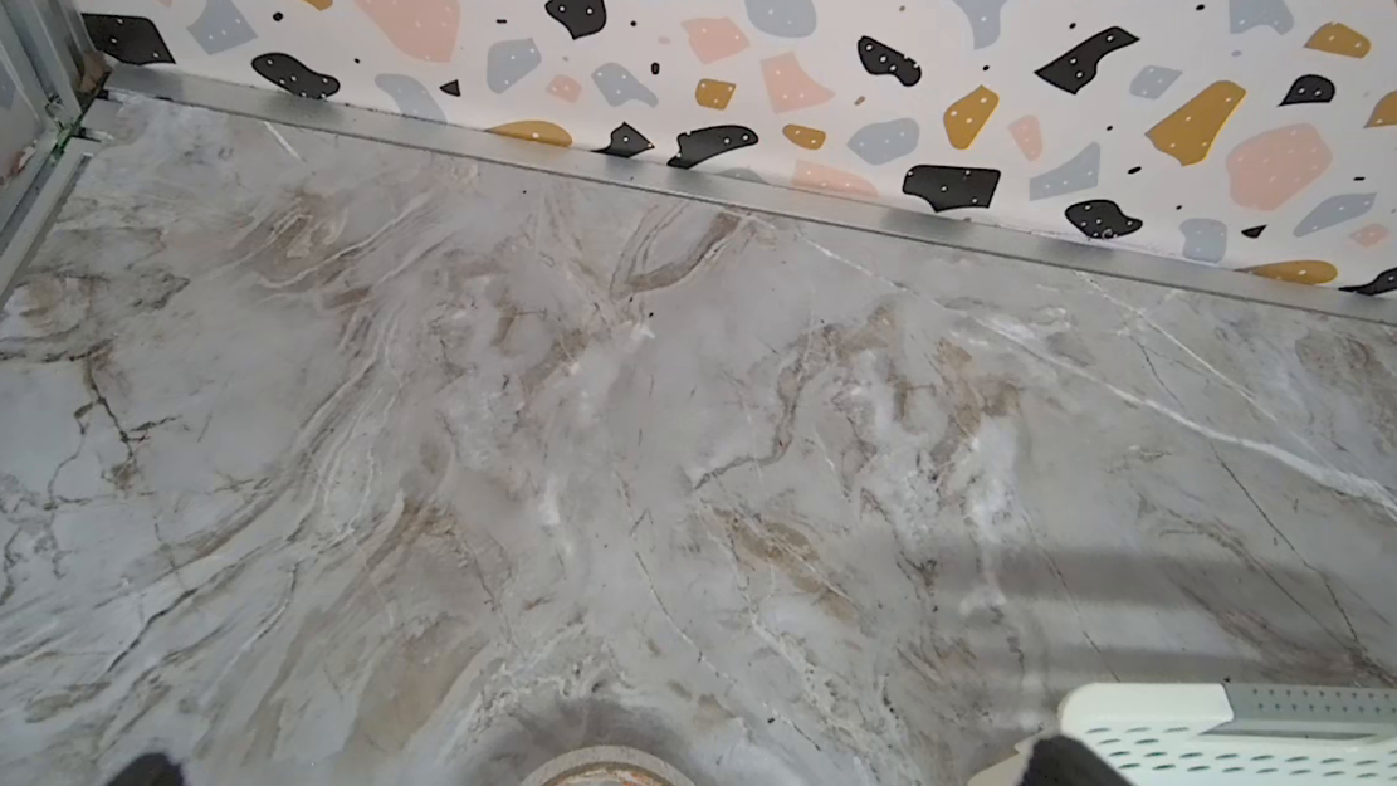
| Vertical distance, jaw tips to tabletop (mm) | 246 |
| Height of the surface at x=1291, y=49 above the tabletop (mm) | 123 |
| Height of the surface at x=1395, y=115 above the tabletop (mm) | 99 |
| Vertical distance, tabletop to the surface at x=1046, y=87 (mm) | 76 |
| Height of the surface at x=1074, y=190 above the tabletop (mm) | 15 |
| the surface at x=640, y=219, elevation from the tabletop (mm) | 0 |
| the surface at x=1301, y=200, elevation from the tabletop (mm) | 37 |
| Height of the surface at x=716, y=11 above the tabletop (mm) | 85 |
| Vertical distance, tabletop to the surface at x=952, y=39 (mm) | 94 |
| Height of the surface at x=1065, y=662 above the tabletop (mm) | 0 |
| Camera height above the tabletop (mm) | 351 |
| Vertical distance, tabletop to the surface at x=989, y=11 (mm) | 112 |
